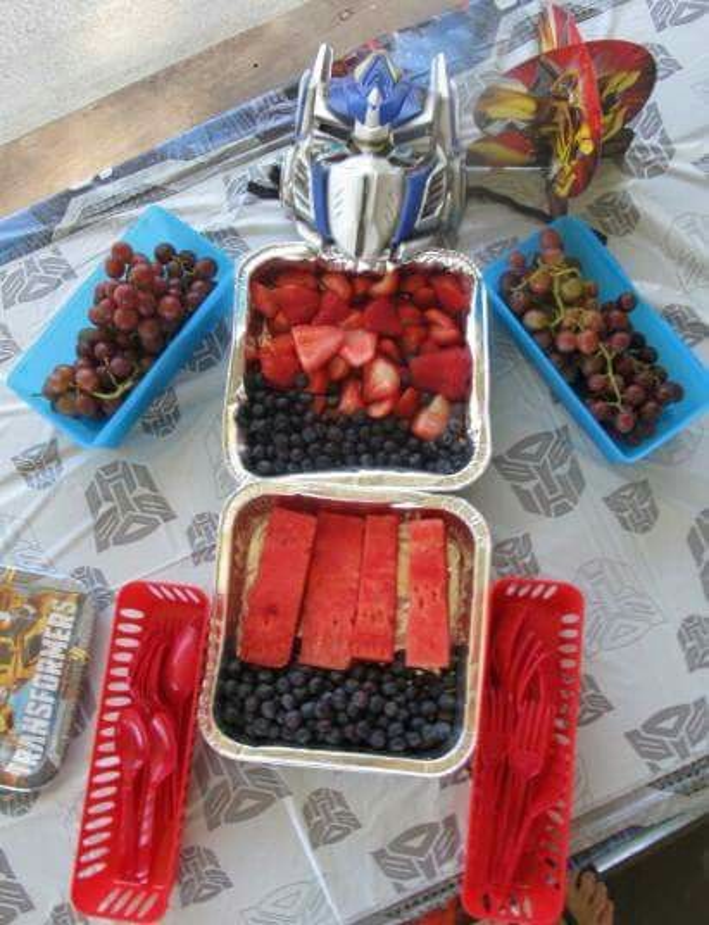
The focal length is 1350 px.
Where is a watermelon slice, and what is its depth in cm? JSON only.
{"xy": [278, 589], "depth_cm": 101.7}
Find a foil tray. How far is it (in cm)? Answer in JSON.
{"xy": [464, 611], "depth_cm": 101.4}
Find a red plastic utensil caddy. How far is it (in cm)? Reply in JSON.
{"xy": [106, 758], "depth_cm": 101.9}
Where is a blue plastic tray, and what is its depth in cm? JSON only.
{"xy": [78, 320], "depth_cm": 112.8}
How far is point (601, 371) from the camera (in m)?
1.054
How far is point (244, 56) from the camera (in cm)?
127.2
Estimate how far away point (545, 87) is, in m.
1.069
